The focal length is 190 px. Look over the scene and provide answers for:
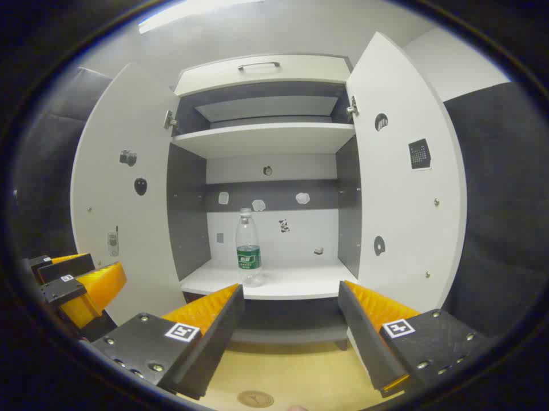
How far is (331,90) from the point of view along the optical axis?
0.422 meters

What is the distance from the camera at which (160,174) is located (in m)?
0.370

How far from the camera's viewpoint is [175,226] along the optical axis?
1.481 feet

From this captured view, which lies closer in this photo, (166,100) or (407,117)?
(407,117)

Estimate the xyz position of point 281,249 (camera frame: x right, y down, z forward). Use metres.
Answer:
(0.025, 0.183, 0.648)

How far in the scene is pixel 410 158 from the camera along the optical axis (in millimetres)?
192

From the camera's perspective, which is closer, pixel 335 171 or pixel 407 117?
pixel 407 117

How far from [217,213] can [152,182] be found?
1.111ft

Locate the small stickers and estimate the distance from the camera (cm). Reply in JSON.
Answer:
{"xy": [258, 205], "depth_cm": 65.5}

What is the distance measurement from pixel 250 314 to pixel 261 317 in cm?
4.6

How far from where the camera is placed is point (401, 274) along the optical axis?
8.36 inches

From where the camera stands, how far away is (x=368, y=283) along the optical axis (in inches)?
12.94

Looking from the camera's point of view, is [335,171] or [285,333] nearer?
[285,333]

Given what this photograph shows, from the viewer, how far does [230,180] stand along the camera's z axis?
66.2cm

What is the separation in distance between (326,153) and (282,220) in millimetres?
329

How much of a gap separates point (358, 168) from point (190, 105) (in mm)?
556

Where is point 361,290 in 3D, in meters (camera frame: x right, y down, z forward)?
(0.065, 0.074, 0.113)

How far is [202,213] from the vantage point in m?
0.627
